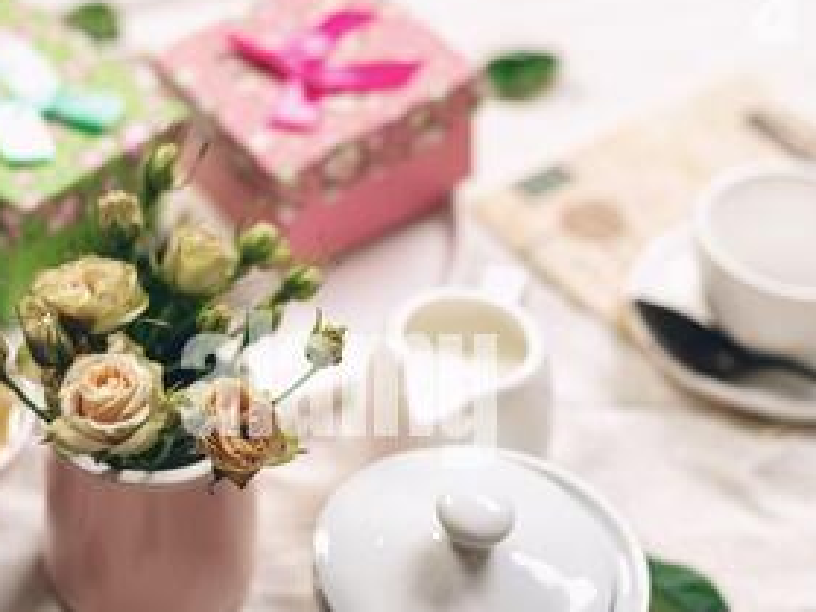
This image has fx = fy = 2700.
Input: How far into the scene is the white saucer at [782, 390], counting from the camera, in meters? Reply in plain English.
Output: The white saucer at [782, 390] sits 1.075 meters from the camera.
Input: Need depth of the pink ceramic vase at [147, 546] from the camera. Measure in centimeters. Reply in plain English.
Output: Relative to the camera, the pink ceramic vase at [147, 546] sits at a depth of 96.0 centimeters.
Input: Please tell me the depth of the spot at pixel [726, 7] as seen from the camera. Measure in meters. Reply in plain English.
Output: From the viewpoint of this photo, the spot at pixel [726, 7] is 1.247 meters away.
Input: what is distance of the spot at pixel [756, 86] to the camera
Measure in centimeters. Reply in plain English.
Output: Seen from the camera, the spot at pixel [756, 86] lies at a depth of 120.4 centimeters.
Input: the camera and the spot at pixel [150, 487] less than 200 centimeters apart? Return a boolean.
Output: True
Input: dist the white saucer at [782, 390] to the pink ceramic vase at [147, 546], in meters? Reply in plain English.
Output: The segment joining the white saucer at [782, 390] and the pink ceramic vase at [147, 546] has a length of 0.276 meters.
